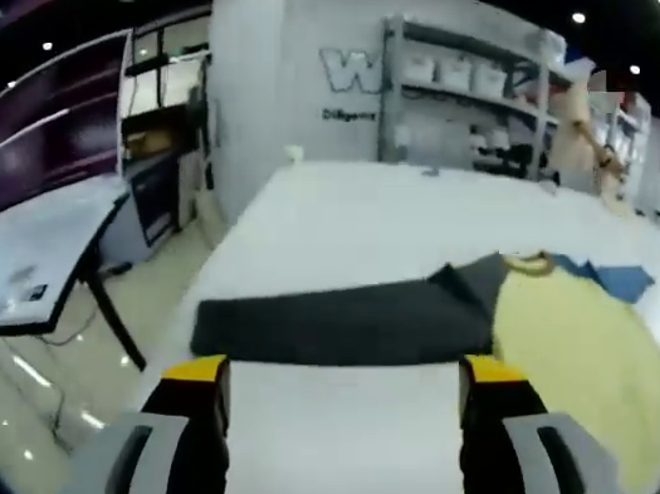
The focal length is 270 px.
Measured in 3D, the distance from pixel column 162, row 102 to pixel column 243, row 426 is 376 cm.
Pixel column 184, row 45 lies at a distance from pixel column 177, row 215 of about 230 cm.
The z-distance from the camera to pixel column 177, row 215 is 208 cm.
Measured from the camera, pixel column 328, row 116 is 244 cm away.
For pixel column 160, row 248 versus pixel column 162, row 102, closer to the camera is pixel column 160, row 248.
